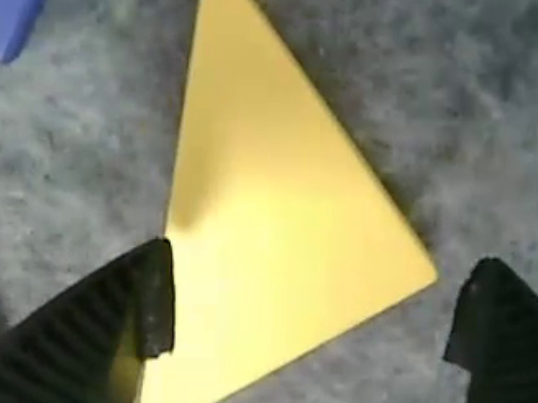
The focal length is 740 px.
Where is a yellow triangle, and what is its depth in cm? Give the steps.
Pixel: (264, 230)
Endpoints: (171, 195), (414, 231)
Span in the image = √((414 − 171)² + (231 − 195)²) = 246 px
True span ≈ 4.5 cm
Depth = focal length × true span ÷ span in the image = 740 × 4.5 ÷ 246 = 13.5 cm
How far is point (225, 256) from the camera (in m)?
0.14
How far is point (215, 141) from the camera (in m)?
0.13
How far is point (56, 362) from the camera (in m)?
0.09
